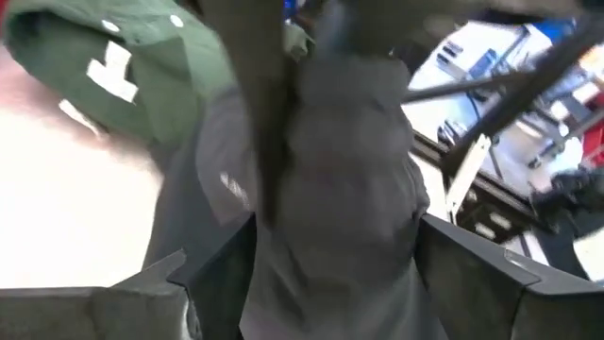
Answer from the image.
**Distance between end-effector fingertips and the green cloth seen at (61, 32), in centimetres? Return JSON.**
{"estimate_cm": 34.2}

